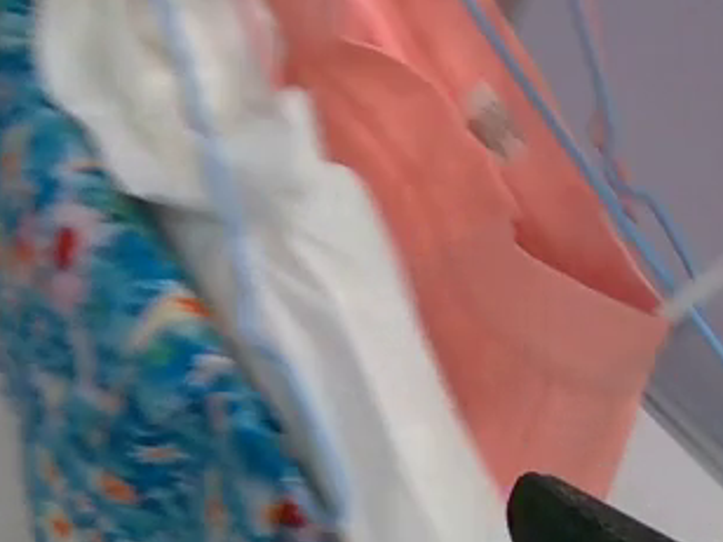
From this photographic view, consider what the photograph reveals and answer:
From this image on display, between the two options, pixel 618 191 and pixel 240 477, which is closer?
pixel 240 477

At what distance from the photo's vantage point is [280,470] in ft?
1.10

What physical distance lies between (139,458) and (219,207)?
0.12m

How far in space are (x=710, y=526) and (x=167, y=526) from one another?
541mm

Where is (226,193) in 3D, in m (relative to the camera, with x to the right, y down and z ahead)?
(-0.053, -0.030, 0.361)

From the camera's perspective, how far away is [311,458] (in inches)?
13.22

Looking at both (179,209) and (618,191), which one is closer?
(179,209)

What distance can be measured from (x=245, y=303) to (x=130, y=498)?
0.422ft

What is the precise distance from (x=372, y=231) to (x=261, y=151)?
2.08 inches

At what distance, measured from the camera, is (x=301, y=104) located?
0.38 meters

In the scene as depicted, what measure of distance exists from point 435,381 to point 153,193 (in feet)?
0.48

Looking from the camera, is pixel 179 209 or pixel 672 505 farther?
pixel 672 505

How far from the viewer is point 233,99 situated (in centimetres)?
39.3

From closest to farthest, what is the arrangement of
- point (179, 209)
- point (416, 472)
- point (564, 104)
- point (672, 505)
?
point (416, 472) < point (179, 209) < point (672, 505) < point (564, 104)

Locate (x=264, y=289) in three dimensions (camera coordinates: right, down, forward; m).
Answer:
(-0.037, 0.007, 0.348)

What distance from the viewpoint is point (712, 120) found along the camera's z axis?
0.80m

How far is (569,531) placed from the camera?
12.9 centimetres

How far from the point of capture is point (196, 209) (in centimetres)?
38.4

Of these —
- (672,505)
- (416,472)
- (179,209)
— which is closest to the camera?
(416,472)

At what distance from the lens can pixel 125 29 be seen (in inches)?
17.04

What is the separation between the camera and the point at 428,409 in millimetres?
344

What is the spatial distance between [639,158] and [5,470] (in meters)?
0.60

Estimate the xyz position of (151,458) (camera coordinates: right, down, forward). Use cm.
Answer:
(-9.2, 8.2, 39.0)
